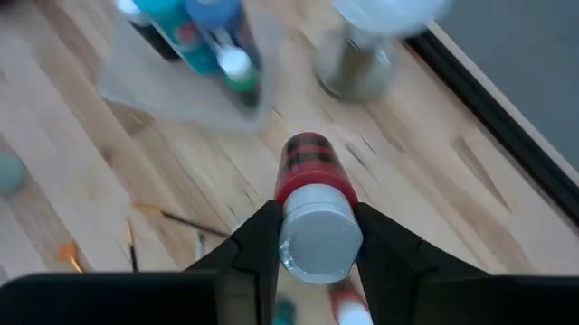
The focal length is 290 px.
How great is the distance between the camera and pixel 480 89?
0.349 metres

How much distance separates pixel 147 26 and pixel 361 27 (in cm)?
23.3

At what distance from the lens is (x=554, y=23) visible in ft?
1.266

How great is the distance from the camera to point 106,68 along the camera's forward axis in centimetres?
39.3

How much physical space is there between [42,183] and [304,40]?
391 millimetres

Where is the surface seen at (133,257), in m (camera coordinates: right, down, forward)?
(-0.194, 0.116, 0.359)

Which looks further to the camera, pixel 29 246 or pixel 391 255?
pixel 29 246

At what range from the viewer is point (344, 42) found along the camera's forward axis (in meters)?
0.323

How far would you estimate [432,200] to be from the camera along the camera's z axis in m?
0.351

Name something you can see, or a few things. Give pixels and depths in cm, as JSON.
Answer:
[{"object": "red paint bottle", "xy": [311, 212], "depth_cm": 8.5}]

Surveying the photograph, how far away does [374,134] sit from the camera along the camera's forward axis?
0.364m

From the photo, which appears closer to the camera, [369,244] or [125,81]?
[369,244]

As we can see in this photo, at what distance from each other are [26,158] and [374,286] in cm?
48.1

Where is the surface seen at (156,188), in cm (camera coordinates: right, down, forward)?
(-16.9, 3.1, 36.9)

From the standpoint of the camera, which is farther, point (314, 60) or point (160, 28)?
point (314, 60)

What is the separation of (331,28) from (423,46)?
11.9 centimetres

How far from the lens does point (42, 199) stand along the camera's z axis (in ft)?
1.231

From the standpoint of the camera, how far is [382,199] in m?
0.354
